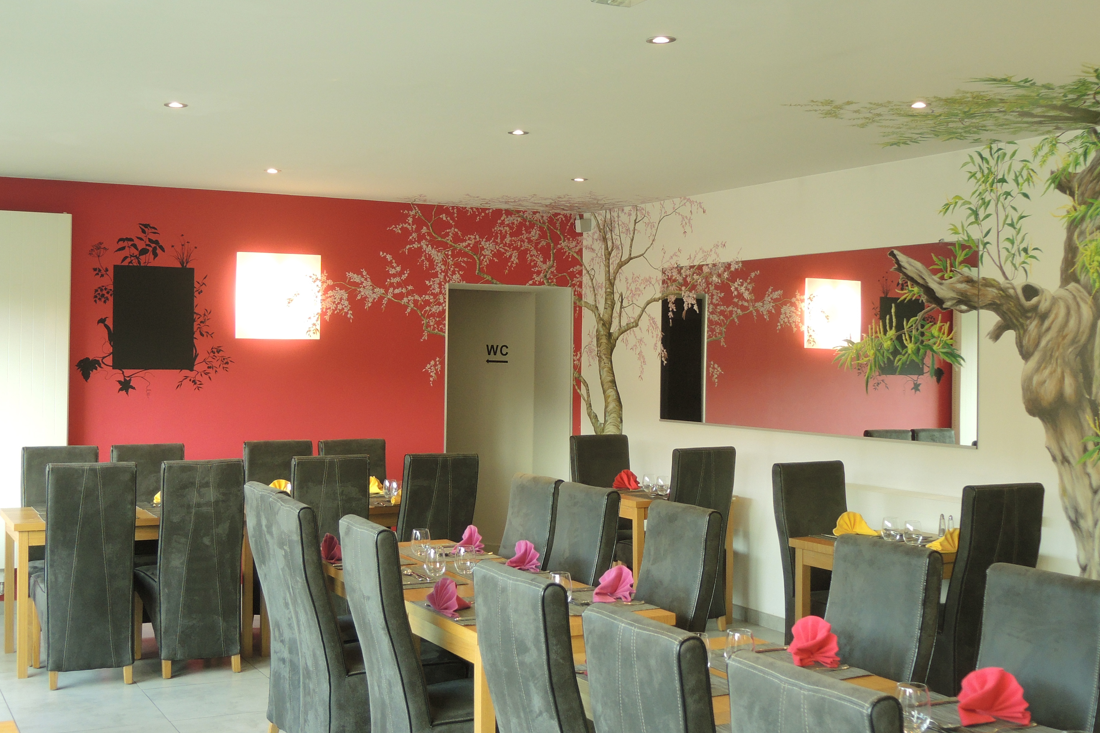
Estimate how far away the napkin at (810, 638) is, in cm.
381.9
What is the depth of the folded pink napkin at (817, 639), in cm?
381.9
